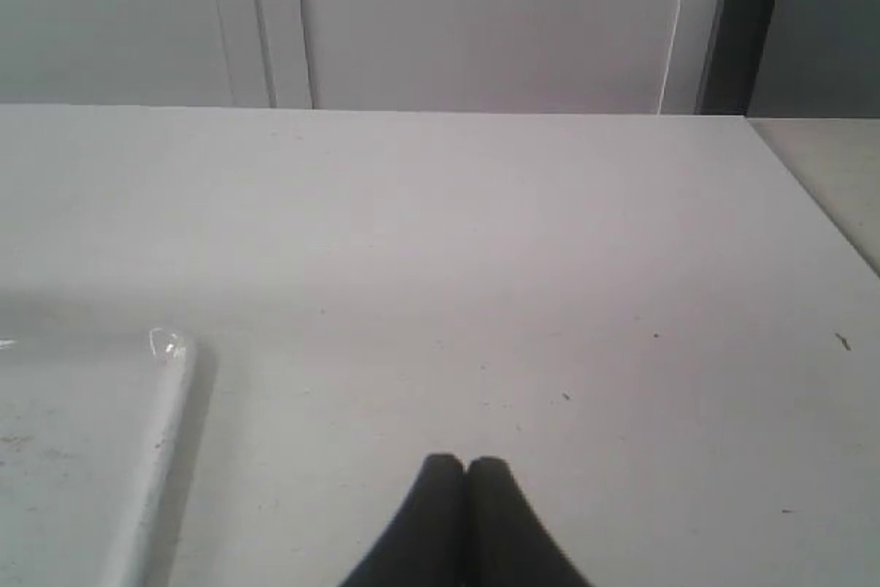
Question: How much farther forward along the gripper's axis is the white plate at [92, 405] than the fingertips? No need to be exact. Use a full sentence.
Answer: Looking down the gripper's axis, the fingertips are behind the white plate at [92, 405] by 23 cm.

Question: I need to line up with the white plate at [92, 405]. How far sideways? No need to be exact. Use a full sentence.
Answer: To line the gripper up with the white plate at [92, 405], it needs to move 18 cm left.

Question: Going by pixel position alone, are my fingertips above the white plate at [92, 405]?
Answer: No.

